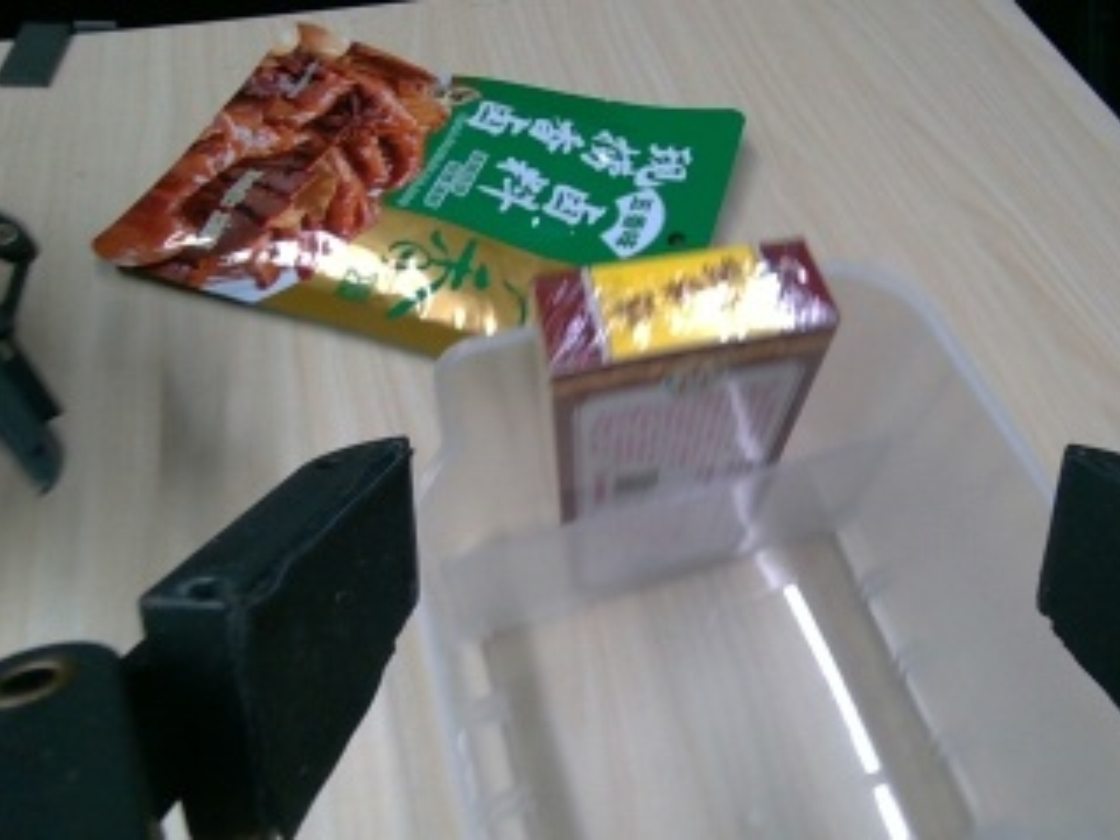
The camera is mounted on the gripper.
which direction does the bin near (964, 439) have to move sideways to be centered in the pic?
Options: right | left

left

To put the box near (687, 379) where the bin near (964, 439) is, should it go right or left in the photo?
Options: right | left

right

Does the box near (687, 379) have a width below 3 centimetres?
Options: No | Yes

No

